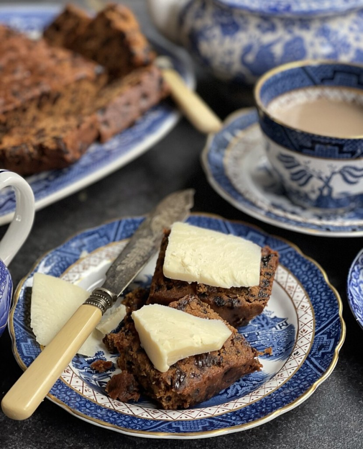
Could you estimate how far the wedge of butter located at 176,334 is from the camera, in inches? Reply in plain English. In this image, the depth of the wedge of butter located at 176,334 is roughly 16 inches.
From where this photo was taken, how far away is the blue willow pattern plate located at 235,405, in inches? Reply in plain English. The depth of the blue willow pattern plate located at 235,405 is 16 inches.
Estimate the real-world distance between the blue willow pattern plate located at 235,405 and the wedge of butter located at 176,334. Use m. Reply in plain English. The wedge of butter located at 176,334 lies at a distance from the blue willow pattern plate located at 235,405 of about 0.05 metres.
